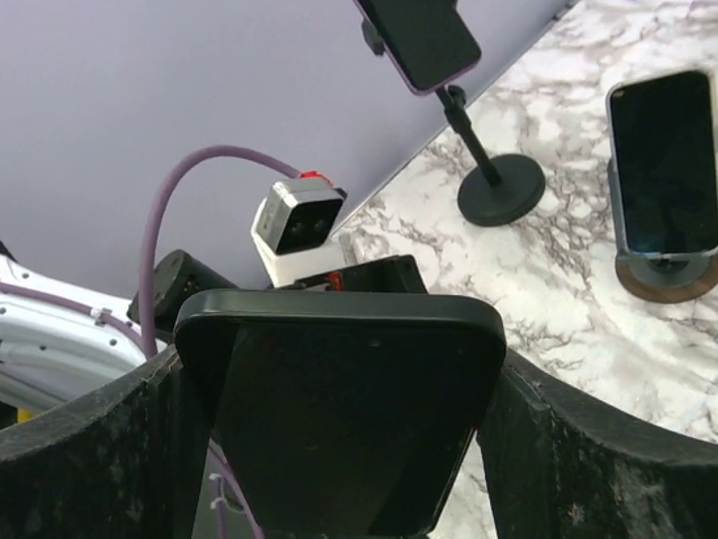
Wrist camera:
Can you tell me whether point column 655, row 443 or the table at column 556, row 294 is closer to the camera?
point column 655, row 443
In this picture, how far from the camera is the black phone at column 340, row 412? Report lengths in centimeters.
12.8 cm
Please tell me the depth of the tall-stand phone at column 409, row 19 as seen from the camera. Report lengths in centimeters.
44.3 cm
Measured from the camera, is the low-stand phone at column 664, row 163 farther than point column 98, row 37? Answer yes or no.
no
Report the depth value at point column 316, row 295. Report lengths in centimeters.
10.6 cm
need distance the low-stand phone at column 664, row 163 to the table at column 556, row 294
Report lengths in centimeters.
17.4 cm
